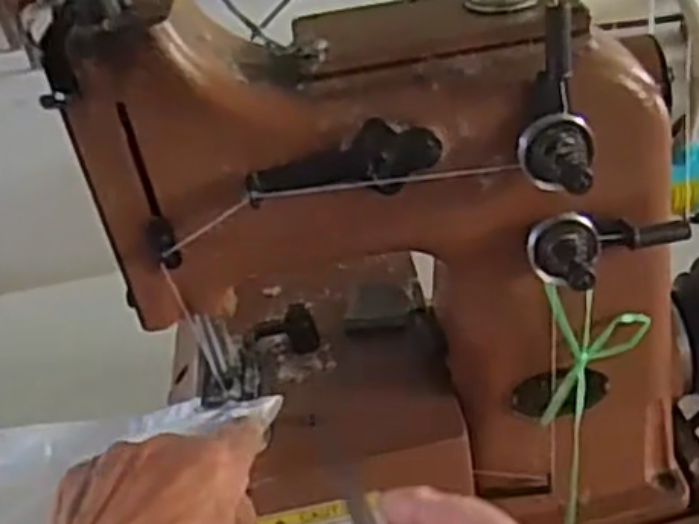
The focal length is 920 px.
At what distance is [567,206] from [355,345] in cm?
16.7

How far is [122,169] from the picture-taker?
39.1 centimetres

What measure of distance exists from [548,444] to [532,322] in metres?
0.076

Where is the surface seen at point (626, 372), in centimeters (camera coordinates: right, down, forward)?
(14.3, 5.7, 45.9)

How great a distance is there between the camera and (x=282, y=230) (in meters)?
0.416

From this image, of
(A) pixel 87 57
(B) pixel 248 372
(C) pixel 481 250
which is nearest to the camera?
(A) pixel 87 57

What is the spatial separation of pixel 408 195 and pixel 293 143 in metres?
0.056

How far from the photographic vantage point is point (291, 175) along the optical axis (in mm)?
383

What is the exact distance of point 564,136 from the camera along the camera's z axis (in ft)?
1.226

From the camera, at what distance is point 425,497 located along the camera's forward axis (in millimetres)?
354

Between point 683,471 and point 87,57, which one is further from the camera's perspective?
point 683,471

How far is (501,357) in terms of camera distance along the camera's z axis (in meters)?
0.445

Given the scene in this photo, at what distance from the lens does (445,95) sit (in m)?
0.384

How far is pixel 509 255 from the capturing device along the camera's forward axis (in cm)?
41.0

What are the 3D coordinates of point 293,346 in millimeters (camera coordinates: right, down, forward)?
(-30, 48, 526)

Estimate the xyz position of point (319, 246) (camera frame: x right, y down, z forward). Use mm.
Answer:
(-13, -7, 419)

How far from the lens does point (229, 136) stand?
0.386 m

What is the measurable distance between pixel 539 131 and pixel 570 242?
0.183 feet

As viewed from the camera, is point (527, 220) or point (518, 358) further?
point (518, 358)

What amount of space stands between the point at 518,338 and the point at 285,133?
14.9cm

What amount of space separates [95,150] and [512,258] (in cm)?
18.0

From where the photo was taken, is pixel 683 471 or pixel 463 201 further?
pixel 683 471

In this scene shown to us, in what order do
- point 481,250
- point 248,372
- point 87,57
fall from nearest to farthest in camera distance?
point 87,57, point 481,250, point 248,372
